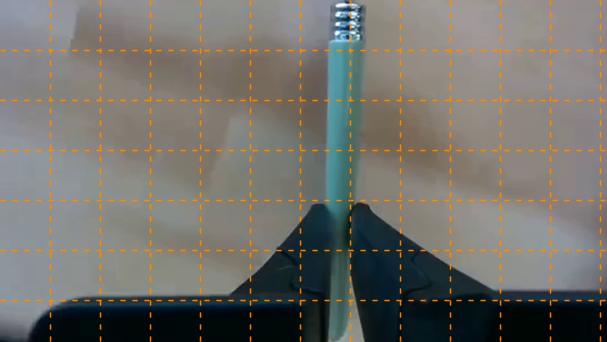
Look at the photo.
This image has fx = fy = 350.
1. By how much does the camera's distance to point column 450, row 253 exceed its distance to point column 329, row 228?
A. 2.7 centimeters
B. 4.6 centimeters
B.
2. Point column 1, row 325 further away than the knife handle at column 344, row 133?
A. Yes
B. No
A.
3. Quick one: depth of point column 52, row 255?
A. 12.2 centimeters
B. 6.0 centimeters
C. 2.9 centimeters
A.
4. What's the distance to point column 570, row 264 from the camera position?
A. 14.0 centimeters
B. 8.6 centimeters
A.
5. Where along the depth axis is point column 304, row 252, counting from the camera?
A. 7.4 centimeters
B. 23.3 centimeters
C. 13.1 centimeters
A.
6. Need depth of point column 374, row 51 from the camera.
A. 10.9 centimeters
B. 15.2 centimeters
A.
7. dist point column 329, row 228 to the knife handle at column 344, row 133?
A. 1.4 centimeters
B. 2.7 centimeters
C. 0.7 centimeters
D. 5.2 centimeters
B.
